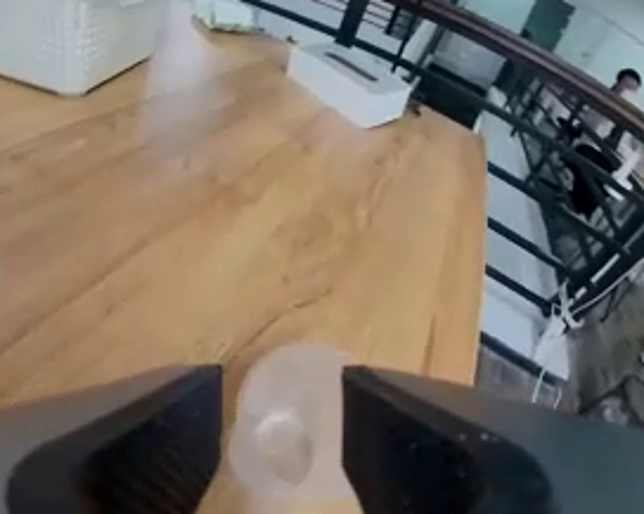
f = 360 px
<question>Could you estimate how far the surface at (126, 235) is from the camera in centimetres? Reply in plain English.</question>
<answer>25.8 centimeters.</answer>
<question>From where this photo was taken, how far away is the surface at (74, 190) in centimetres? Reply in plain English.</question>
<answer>It's 26.3 centimeters away.</answer>
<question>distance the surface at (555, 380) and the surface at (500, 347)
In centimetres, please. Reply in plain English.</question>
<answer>35.9 centimeters</answer>
